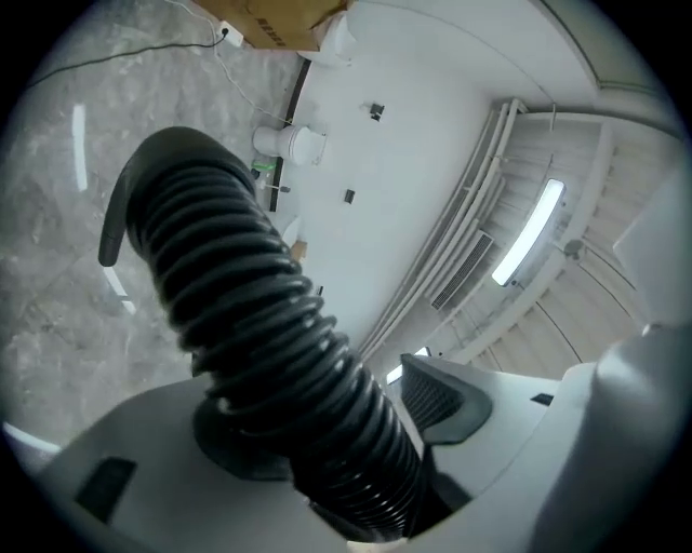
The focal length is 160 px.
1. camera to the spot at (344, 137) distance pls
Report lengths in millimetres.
1617 millimetres
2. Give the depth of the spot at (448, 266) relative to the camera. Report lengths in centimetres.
206 centimetres
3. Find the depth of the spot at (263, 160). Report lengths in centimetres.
142 centimetres
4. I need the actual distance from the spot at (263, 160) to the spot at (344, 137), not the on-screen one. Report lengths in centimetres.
99 centimetres
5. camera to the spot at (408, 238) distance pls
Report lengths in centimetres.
242 centimetres
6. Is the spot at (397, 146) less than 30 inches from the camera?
no
